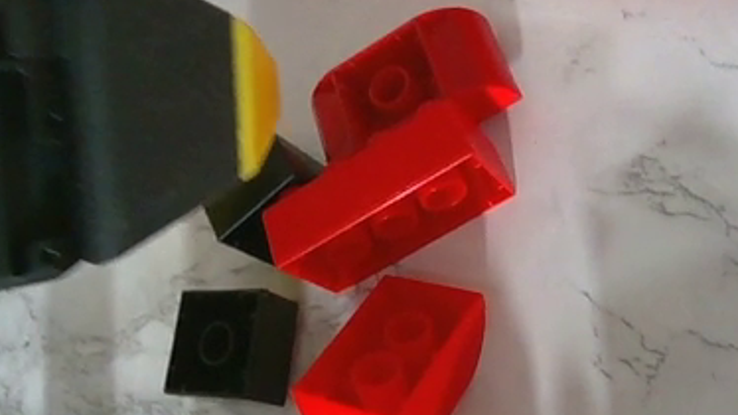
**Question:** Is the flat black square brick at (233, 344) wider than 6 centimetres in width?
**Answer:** nope

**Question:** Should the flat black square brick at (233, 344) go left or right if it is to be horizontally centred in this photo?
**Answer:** right

